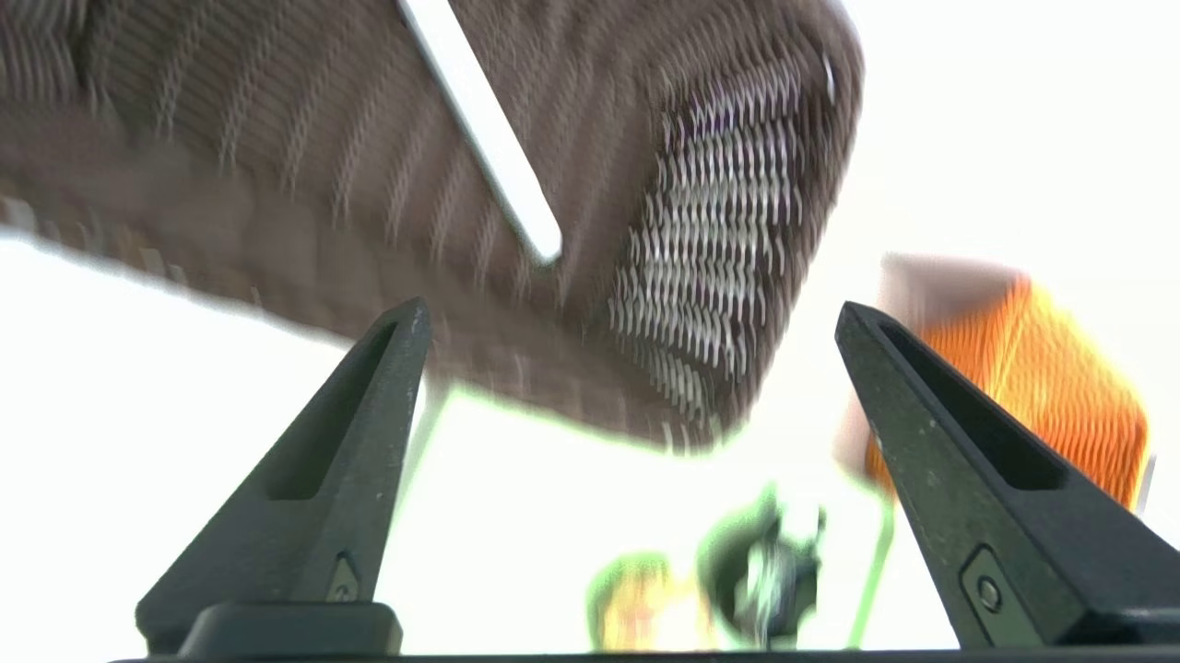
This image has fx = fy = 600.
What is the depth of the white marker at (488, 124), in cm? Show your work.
Actual size ≈ 2.1 cm
Edges: (466, 136), (505, 115)
Apparent size = √((505 − 466)² + (136 − 115)²) = 44 px
Depth = focal length × actual size / apparent size = 600 × 2.1 / 44 = 28.6 cm
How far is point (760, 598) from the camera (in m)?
0.366
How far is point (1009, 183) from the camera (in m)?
0.520
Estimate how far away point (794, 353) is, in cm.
41.7
